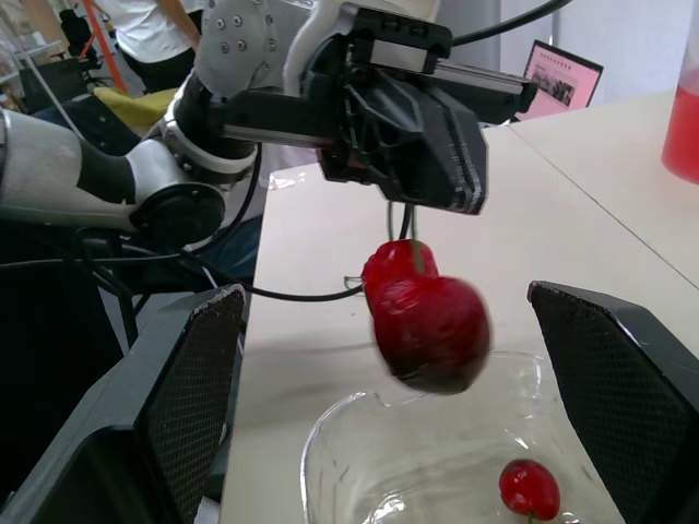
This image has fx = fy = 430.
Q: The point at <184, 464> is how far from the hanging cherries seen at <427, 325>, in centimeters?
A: 5.4 centimetres
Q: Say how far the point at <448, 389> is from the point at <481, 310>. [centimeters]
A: 1.9 centimetres
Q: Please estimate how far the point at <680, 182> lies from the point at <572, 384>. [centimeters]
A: 54.0 centimetres
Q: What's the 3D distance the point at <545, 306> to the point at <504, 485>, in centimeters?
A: 19.8 centimetres
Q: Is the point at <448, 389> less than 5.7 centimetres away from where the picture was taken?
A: No
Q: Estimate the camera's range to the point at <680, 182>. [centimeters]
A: 48.9 centimetres
